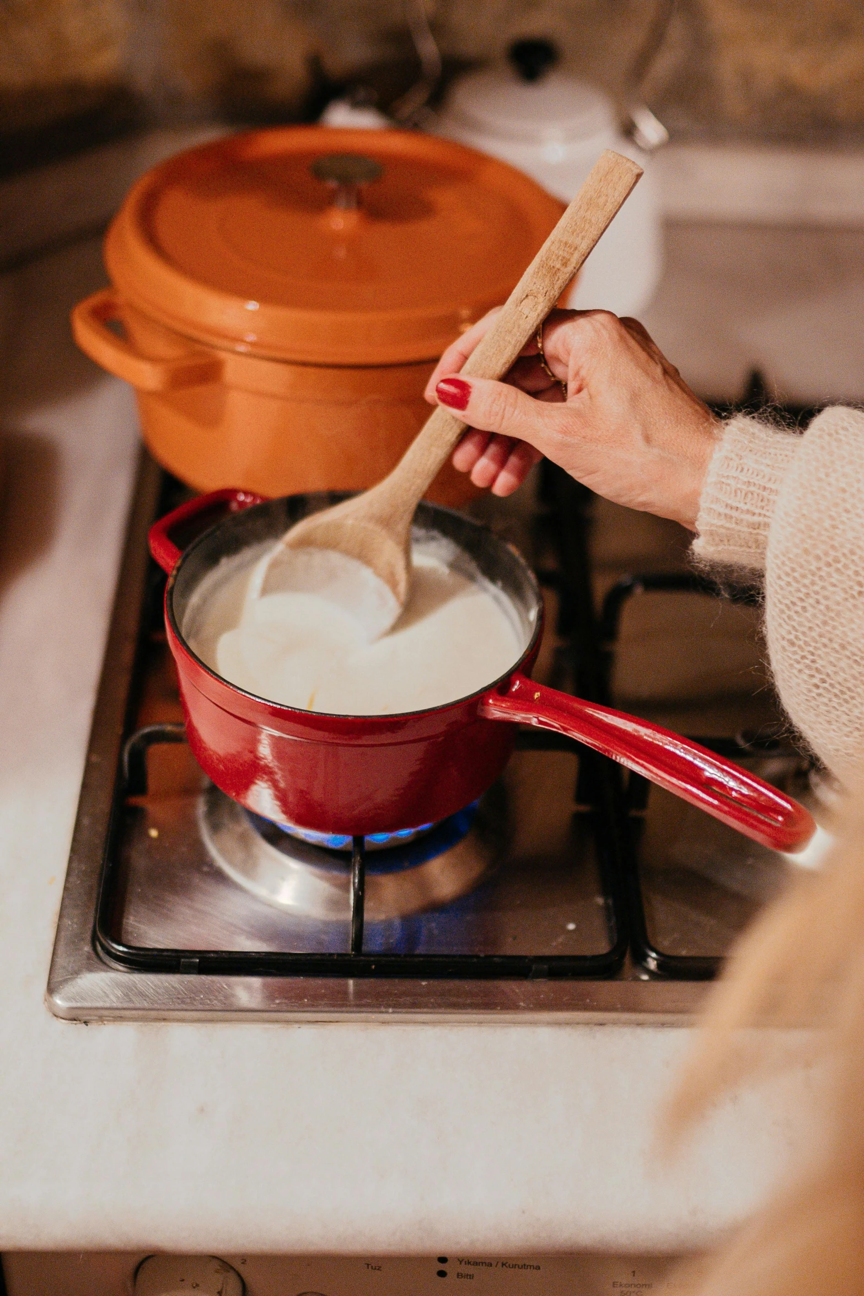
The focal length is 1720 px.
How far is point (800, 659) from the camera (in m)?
0.804
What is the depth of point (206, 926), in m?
0.857
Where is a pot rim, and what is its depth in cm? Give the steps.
Pixel: (354, 716)
Edge pixels: (172, 638), (538, 641)
Size in pixels = √((538 − 172)² + (641 − 638)²) = 366 px
Real size ≈ 16.5 cm
Distance = focal length × real size / size in pixels = 1720 × 16.5 / 366 = 77.5 cm
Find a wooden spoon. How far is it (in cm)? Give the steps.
Pixel: (442, 429)
Edge pixels: (321, 593), (628, 161)
Size in pixels = √((628 − 321)² + (593 − 161)²) = 530 px
Real size ≈ 27.1 cm
Distance = focal length × real size / size in pixels = 1720 × 27.1 / 530 = 87.9 cm
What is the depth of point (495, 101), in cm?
124.4
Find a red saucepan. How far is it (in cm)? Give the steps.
Pixel: (430, 739)
Edge pixels: (171, 641), (814, 827)
Size in pixels = √((814 − 171)² + (827 − 641)²) = 669 px
Real size ≈ 31.4 cm
Distance = focal length × real size / size in pixels = 1720 × 31.4 / 669 = 80.7 cm
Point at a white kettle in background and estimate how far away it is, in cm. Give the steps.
Pixel: (564, 160)
Edge pixels: (499, 67), (654, 289)
Size in pixels = √((654 − 499)² + (289 − 67)²) = 271 px
Real size ≈ 19.4 cm
Distance = focal length × real size / size in pixels = 1720 × 19.4 / 271 = 123.1 cm
